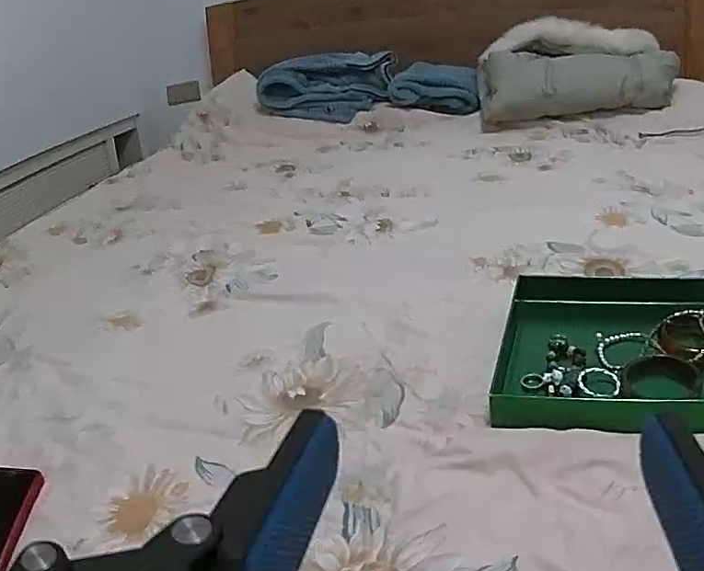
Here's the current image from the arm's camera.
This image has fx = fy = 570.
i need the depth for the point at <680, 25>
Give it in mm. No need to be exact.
About 1514 millimeters from the camera.

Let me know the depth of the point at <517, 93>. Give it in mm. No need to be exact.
Close to 1351 millimeters.

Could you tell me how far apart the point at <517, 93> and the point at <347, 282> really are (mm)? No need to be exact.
About 900 millimeters apart.

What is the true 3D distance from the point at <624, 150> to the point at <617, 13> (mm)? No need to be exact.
It's about 775 millimeters.

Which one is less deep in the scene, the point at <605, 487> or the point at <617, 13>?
Should be the point at <605, 487>.

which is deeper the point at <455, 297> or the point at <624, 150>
The point at <624, 150> is farther.

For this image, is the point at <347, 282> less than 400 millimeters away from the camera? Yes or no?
no

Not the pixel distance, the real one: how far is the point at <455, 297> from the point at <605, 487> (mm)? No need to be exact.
Roughly 326 millimeters.

